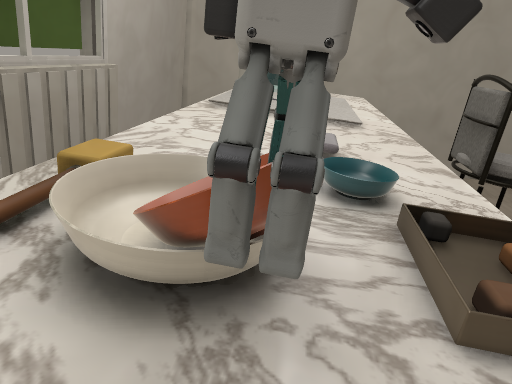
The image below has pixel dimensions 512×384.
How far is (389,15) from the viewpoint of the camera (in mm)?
4139

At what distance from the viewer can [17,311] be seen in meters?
0.28

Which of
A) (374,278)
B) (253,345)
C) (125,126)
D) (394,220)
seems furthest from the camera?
(125,126)

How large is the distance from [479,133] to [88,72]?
2.35m

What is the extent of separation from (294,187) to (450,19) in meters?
0.12

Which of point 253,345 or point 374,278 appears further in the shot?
point 374,278

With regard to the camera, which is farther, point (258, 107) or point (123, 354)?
point (123, 354)

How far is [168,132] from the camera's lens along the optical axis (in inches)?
34.38

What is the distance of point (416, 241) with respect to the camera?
43.9cm

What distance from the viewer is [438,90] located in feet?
14.19

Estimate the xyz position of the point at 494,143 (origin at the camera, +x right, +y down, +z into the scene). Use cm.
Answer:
(116.1, -23.6, 179.5)

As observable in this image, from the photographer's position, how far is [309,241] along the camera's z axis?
44.9 centimetres

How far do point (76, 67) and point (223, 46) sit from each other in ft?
8.36

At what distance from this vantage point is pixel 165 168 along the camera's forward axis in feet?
1.57

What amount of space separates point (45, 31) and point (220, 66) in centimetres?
254.2

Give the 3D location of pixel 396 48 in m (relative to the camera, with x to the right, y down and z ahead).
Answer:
(1.616, -1.650, 4.241)

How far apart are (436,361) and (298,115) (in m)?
0.25

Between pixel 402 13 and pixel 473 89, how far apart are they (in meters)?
2.49

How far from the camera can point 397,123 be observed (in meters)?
4.52

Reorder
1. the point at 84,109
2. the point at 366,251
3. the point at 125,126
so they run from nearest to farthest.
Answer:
the point at 366,251 → the point at 84,109 → the point at 125,126

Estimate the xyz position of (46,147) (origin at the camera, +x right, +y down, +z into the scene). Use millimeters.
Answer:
(-1214, -258, 2137)

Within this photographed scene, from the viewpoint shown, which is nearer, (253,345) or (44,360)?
(44,360)

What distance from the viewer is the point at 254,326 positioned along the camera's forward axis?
299mm
